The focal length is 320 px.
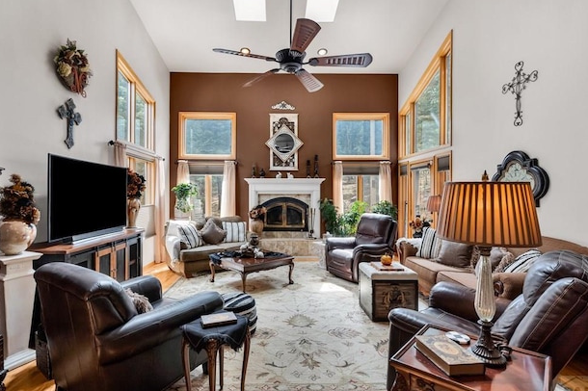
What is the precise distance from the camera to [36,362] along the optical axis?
98.2 inches

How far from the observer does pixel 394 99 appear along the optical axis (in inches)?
306

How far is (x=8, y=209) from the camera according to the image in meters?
2.59

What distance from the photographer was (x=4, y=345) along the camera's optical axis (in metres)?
2.45

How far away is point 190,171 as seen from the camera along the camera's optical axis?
7635 millimetres

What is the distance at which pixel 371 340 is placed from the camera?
3060mm

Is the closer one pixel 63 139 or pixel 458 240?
pixel 458 240

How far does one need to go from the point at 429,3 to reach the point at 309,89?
2.40m

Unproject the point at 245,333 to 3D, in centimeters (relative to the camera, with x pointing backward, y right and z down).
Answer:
(-206, -31, 88)

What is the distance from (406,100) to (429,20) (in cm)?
179

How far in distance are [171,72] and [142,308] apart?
266 inches

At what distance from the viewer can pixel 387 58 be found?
696cm

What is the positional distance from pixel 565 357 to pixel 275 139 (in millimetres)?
6683

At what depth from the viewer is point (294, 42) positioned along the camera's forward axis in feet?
12.3

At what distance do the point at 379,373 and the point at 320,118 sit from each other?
6121 mm

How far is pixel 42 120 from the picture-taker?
123 inches

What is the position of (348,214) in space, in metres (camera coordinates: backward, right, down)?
(-7.27, 1.22, 0.42)

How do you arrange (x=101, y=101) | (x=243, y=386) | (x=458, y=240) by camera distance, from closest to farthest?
(x=458, y=240), (x=243, y=386), (x=101, y=101)

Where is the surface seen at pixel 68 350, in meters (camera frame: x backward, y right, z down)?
(-1.97, -1.38, 0.95)

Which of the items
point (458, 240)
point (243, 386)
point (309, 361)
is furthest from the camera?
point (309, 361)

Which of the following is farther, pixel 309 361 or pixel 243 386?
pixel 309 361

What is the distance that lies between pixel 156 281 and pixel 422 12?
5.67m

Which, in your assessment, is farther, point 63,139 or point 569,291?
point 63,139
